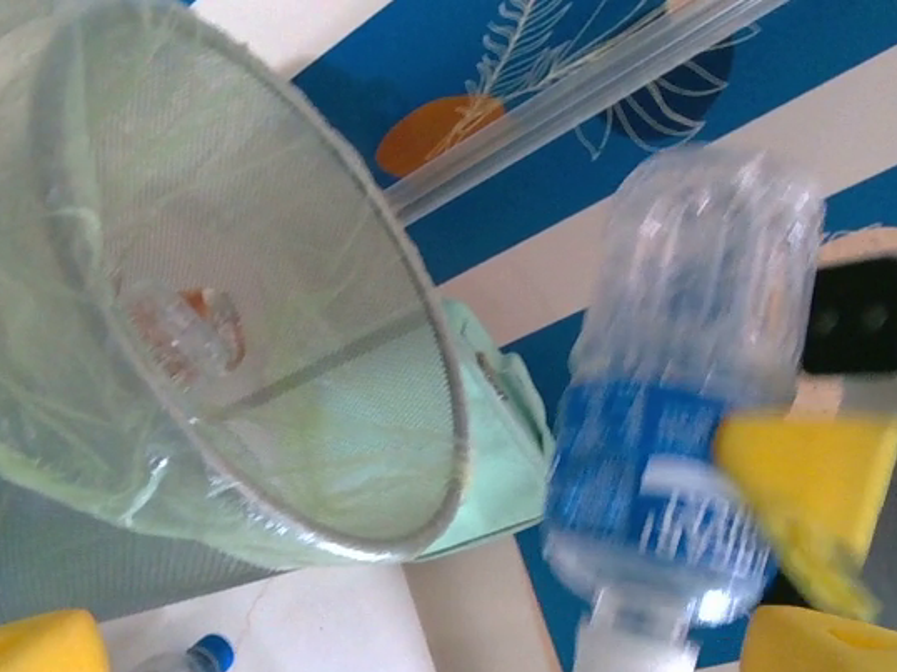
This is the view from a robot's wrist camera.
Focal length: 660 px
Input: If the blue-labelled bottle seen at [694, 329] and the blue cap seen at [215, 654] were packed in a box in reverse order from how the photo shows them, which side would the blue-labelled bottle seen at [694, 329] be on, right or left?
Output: left
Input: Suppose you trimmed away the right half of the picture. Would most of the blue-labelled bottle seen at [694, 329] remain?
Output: no
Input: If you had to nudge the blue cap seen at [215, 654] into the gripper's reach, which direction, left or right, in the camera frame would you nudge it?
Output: right
